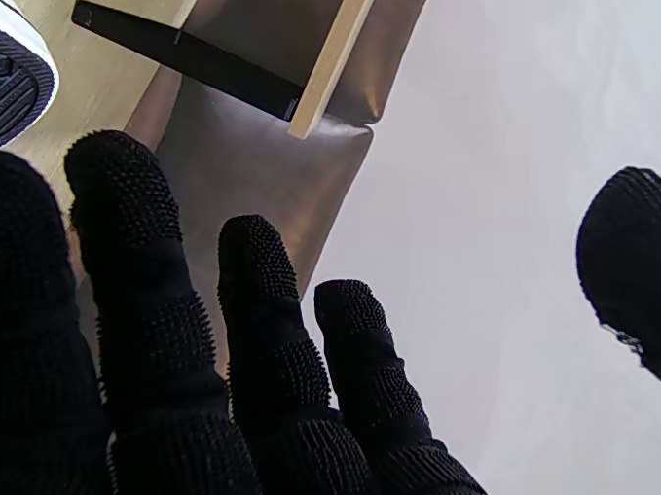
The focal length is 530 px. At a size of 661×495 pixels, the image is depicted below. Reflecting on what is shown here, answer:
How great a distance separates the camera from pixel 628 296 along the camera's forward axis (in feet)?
0.243

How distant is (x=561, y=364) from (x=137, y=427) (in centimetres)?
50.9

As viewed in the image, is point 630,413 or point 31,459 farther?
point 630,413

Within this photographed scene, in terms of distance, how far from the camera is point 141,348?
3.33 inches

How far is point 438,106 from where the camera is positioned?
0.540 meters

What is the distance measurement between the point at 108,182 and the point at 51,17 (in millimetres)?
269

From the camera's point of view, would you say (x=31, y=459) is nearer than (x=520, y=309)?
Yes

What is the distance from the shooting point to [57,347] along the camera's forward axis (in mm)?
77

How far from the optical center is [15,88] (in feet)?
0.603

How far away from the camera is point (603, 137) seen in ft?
1.819

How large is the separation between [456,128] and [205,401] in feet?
1.630

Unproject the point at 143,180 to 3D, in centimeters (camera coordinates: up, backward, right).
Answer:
(1.2, -9.2, -3.3)

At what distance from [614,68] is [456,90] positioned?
173mm

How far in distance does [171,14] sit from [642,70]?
48.2 centimetres

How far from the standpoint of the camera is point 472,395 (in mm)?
510

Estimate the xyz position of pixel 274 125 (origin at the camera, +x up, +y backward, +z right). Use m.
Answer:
(0.120, -0.516, -0.056)

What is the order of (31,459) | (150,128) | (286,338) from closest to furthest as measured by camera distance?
(31,459) < (286,338) < (150,128)

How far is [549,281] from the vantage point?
0.528 m

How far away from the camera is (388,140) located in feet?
1.741

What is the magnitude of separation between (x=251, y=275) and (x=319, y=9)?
0.485m

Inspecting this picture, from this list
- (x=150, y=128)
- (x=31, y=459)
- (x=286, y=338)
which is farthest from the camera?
(x=150, y=128)

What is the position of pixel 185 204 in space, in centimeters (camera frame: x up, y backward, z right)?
(4.1, -49.2, -13.7)

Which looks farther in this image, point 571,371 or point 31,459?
point 571,371
